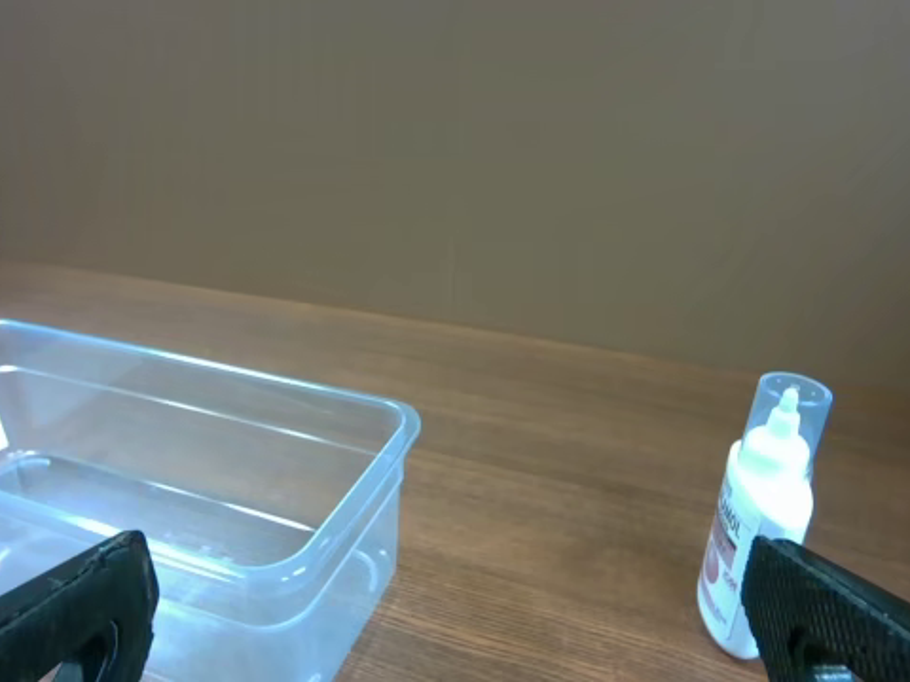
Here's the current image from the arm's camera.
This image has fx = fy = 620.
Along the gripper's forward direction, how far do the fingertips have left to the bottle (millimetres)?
141 millimeters.
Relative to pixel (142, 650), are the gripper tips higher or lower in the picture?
Higher.
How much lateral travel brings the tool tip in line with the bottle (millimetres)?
129 millimeters to the right.
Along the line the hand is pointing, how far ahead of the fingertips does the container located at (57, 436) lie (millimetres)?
269 millimeters.
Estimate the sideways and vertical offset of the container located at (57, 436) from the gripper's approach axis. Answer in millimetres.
275 millimeters to the left, then 157 millimeters down.
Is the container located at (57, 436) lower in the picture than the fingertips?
No.
